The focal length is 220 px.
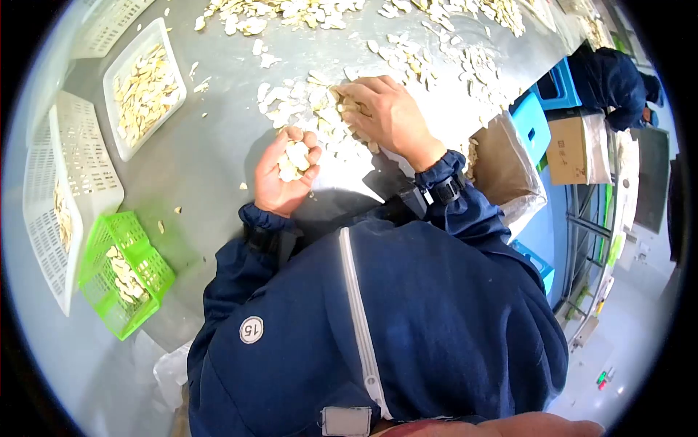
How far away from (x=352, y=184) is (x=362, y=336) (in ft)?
0.86

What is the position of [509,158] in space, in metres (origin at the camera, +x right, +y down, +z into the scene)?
(0.552, -0.174, 0.575)

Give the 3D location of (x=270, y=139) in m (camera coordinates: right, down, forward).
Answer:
(-0.118, -0.116, 0.339)

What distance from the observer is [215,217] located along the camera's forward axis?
0.36m

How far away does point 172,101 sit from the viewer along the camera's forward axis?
0.889ft

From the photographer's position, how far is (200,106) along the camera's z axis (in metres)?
0.30

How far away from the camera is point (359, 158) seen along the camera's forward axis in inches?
14.40

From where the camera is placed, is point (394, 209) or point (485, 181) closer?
point (394, 209)

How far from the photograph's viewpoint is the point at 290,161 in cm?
30.3

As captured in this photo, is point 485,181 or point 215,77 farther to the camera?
point 485,181

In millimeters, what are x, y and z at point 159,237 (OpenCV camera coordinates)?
(-377, 56, 343)

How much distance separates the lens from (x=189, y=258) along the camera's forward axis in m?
0.37

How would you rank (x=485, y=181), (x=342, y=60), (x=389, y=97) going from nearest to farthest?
(x=389, y=97) → (x=342, y=60) → (x=485, y=181)

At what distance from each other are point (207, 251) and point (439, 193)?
418 millimetres

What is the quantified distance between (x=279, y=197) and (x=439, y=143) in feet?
0.81

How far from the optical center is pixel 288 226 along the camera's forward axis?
1.115 ft

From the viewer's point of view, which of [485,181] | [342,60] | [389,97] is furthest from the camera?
[485,181]

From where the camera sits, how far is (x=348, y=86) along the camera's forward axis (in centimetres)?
29.0

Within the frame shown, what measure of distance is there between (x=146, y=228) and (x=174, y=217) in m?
0.09

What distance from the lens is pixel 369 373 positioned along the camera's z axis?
0.14 metres

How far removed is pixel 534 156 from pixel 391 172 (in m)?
0.79

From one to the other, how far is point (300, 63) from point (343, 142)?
0.16 meters
